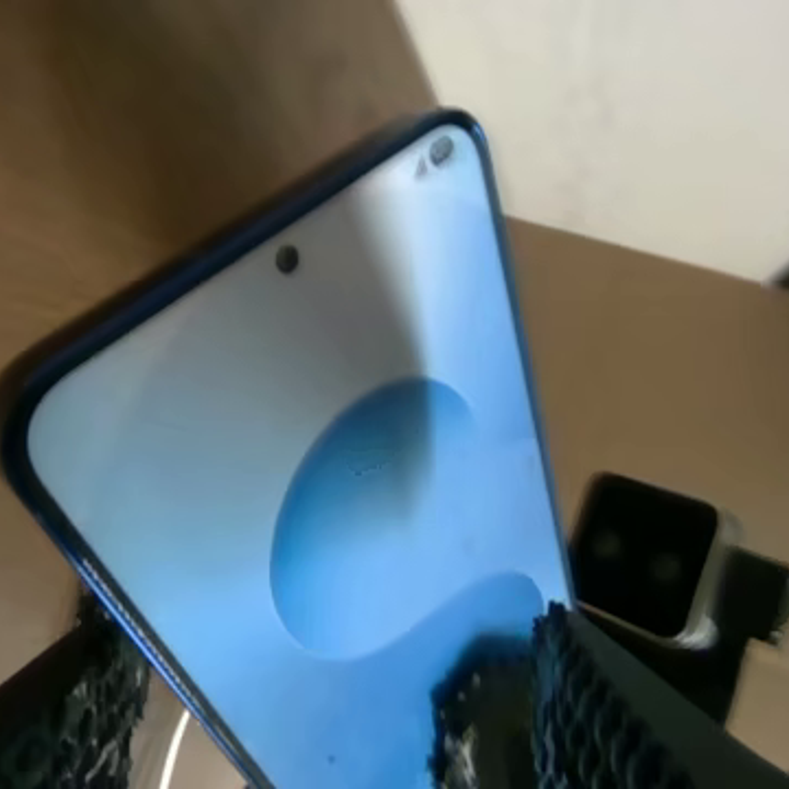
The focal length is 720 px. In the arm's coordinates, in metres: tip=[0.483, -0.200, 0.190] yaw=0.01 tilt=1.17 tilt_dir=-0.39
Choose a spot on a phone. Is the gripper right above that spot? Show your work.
Phone: at (264, 441)
Where the gripper would land: (287, 624)
Error right in the image ≈ 0.009 m (as if seen from straight overhead; perspective puts the point's pixel left of the landing spot)
Error up in the image ≈ 0.025 m
Image right, in the arm's axes = (cos(yaw), sin(yaw)) = (cos(0.01), sin(0.01)) = (1.000, 0.010)
Image up, in the arm's axes = (-sin(yaw), cos(yaw)) = (-0.010, 1.000)
Move = error right · image right + error up · image up = 0.009 · (1.000, 0.010) + 0.025 · (-0.010, 1.000) = (0.009, 0.025) m
Target = tip + move = (0.483, -0.200) + (0.009, 0.025) = (0.492, -0.175) m
Length of the move = √(0.009² + 0.025²) = 0.027 m
Lined up (within 0.02 m)? 0.027 ≥ 0.02, so no
